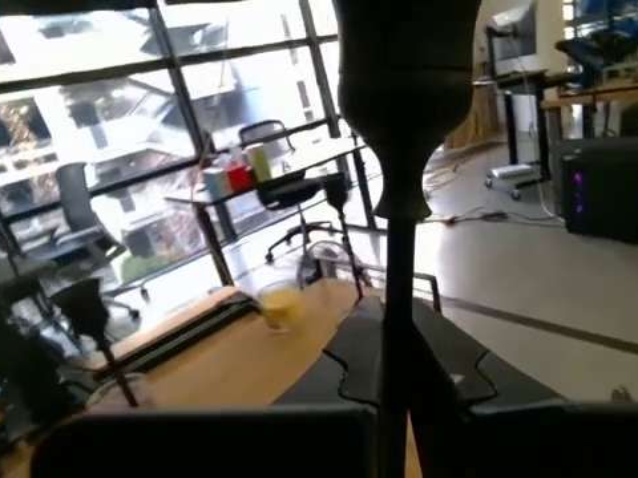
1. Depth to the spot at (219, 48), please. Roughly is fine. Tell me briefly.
Roughly 4.2 metres from the viewpoint.
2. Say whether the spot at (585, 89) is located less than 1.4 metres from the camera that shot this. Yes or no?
no
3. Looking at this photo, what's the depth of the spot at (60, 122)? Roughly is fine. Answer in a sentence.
The spot at (60, 122) sits about 3.5 metres away.
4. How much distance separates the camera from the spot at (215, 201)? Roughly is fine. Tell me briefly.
2.5 metres or so.
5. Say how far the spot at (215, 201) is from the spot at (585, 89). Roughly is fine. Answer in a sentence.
They're about 2.5 metres apart.
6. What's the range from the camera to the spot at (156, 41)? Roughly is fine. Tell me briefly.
Depth: 3.8 metres.
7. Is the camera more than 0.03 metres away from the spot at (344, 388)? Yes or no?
yes
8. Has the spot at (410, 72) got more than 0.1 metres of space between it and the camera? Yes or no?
no
